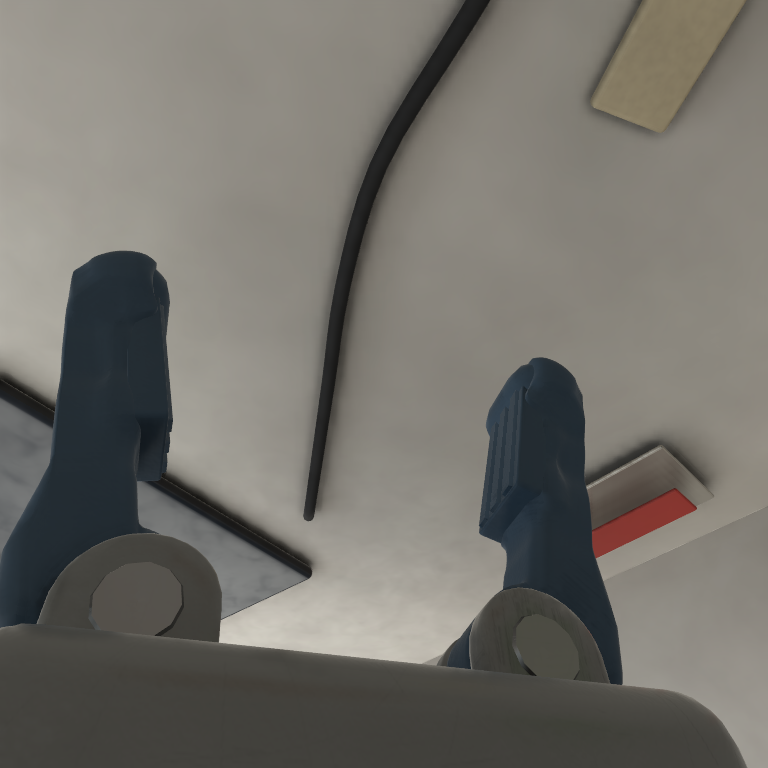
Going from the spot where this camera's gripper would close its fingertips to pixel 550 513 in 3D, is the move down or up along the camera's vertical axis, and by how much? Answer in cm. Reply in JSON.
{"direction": "down", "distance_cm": 3.0}

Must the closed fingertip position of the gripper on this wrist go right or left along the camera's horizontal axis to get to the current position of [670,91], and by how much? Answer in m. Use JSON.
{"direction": "right", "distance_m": 0.156}

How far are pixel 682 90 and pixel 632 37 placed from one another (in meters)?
0.040

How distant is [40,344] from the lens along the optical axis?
0.388 m

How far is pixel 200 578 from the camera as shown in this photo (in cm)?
6.4

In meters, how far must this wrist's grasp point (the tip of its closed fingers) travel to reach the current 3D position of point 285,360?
0.288

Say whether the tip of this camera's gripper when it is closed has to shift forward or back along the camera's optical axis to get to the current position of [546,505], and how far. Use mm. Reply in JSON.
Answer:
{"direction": "back", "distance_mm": 28}

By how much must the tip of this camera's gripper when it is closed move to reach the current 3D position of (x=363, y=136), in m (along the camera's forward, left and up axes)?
(0.182, 0.003, 0.127)

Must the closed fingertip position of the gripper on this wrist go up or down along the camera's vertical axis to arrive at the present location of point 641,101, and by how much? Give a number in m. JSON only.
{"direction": "up", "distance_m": 0.139}

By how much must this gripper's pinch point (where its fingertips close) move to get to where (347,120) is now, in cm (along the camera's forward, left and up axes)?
(17.7, 1.1, 13.3)

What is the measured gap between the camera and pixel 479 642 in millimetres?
71

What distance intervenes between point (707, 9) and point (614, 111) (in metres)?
0.055

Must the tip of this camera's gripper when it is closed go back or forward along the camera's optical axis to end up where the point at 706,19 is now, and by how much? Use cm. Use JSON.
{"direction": "forward", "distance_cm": 14.5}

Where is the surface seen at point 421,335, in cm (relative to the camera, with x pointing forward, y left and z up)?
(39.3, -2.6, 3.4)

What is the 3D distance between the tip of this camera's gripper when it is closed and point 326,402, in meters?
0.299

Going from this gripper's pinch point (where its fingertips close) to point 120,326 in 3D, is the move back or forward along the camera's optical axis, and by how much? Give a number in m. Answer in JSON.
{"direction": "back", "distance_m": 0.030}

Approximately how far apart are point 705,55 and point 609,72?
0.152 ft

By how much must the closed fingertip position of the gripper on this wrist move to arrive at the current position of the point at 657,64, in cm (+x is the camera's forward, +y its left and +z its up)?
(15.7, -14.5, 15.2)

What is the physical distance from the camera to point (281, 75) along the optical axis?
284mm

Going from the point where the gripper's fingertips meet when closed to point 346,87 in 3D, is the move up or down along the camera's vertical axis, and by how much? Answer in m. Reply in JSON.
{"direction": "up", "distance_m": 0.145}
